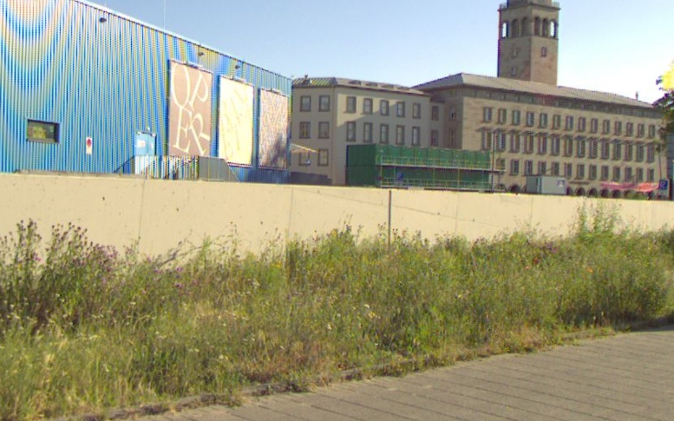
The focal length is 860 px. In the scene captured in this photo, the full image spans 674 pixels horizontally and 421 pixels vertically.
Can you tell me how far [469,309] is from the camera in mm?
8922

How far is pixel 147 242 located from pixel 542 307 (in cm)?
447

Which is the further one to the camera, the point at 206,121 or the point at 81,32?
the point at 206,121

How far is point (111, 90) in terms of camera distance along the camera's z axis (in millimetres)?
34135

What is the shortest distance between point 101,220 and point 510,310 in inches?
179

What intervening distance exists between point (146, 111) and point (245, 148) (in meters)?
10.8

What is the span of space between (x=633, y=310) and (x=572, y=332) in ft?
6.87

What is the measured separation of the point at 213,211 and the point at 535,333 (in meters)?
4.33

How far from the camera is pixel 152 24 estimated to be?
37114mm

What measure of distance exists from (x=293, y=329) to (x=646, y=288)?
219 inches

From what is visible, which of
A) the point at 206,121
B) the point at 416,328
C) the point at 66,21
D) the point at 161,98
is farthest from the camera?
the point at 206,121

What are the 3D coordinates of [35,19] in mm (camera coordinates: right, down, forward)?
(-10693, -6556, 29269)

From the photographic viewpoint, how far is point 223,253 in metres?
11.2

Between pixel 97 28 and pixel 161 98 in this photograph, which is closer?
pixel 97 28

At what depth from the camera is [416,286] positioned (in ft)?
29.5

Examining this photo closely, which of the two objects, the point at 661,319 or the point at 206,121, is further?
the point at 206,121

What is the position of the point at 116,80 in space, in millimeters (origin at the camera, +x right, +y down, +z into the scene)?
(-9102, -5163, 34494)

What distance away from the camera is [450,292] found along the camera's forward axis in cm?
1005

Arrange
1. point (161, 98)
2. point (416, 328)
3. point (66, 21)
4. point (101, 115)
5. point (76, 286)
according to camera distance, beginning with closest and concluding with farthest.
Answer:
point (76, 286) < point (416, 328) < point (66, 21) < point (101, 115) < point (161, 98)

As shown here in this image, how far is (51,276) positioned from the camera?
6.85 meters

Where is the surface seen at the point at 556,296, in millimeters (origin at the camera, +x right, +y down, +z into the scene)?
(2288, 882, 9806)

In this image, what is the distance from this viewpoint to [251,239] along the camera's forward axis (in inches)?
456

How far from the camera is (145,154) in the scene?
36963 millimetres
